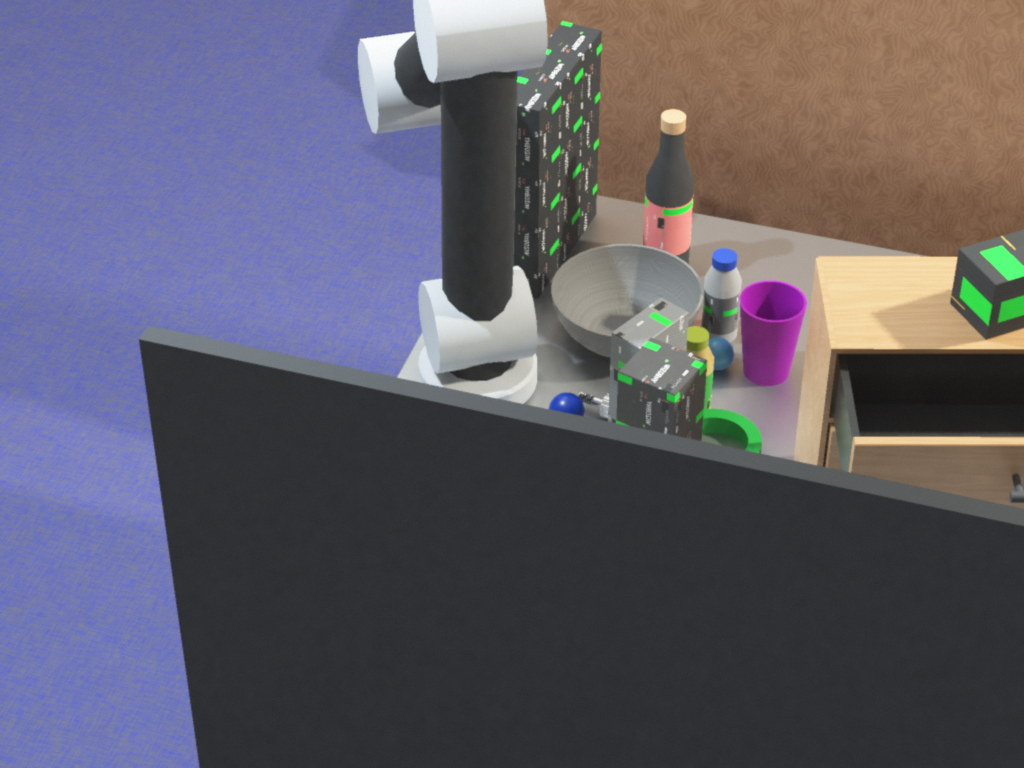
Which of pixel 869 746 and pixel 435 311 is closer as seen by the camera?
pixel 869 746

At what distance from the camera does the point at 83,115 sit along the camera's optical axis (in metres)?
4.638

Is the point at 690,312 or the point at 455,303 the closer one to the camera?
the point at 455,303

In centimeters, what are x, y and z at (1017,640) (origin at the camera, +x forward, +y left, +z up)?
(183.7, -41.9, -21.3)

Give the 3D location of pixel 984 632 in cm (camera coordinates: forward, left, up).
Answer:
(184.3, -39.3, -20.7)

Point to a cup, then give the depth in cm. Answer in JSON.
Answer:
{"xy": [770, 329], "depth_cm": 259.9}

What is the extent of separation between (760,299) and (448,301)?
0.385 metres

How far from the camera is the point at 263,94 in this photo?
469.9 centimetres

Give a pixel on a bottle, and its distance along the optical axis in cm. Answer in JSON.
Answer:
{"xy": [722, 296], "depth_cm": 268.1}

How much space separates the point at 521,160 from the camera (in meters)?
2.671

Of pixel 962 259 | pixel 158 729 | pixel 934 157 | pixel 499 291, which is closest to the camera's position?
pixel 962 259

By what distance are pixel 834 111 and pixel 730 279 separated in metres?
0.384

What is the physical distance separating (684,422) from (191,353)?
68.3cm

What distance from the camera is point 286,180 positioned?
4.459 meters

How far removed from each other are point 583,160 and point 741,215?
350 mm

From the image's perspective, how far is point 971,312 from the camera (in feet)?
7.507

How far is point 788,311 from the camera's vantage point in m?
2.660

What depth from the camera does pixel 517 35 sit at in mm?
2281

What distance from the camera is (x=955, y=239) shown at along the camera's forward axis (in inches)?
118.01
